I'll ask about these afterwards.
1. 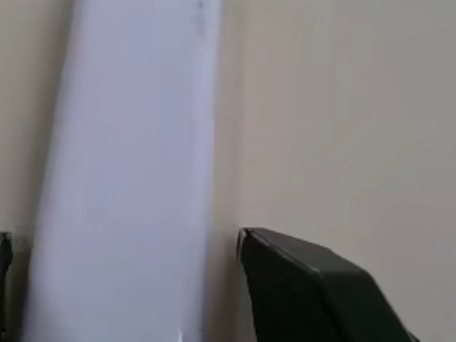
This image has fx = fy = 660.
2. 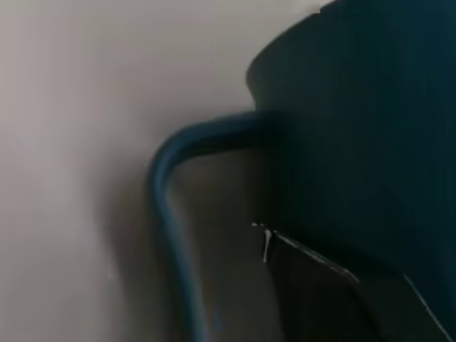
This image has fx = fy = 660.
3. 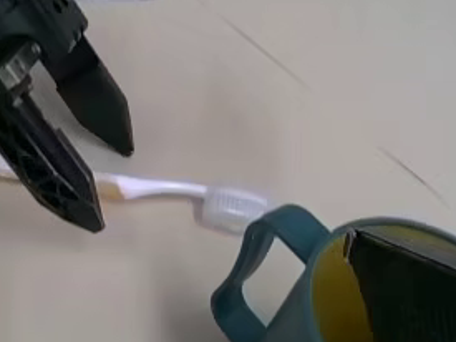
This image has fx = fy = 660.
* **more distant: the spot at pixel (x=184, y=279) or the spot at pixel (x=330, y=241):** spot at pixel (x=184, y=279)
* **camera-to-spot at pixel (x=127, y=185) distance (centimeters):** 30.9
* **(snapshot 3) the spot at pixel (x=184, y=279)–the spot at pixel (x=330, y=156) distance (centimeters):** 12.4
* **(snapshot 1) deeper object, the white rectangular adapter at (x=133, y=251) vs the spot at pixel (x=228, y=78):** spot at pixel (x=228, y=78)
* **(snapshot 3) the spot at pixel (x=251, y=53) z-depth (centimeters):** 41.7
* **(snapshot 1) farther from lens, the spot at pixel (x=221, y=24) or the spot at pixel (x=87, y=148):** spot at pixel (x=221, y=24)
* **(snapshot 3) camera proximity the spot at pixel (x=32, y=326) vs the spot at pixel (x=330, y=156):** spot at pixel (x=32, y=326)
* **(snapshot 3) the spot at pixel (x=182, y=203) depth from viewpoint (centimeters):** 32.2
